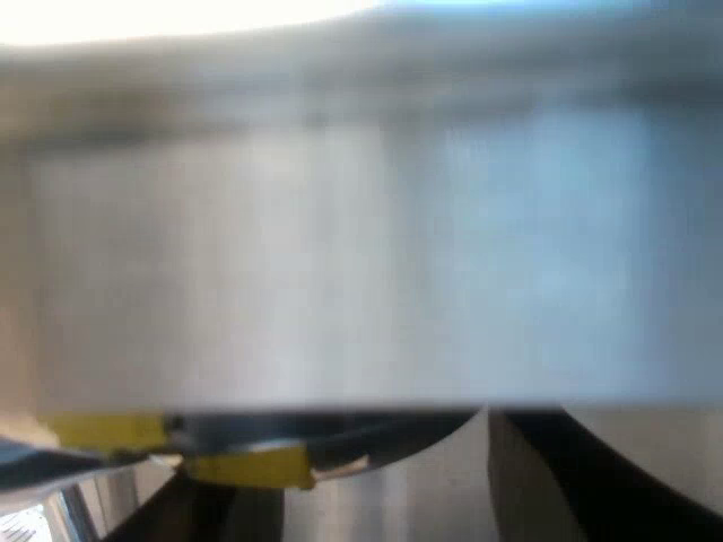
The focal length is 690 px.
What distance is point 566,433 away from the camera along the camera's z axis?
0.104 m

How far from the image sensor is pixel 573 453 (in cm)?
9.8

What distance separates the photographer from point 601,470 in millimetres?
92

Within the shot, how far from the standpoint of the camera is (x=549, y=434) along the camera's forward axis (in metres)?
0.104
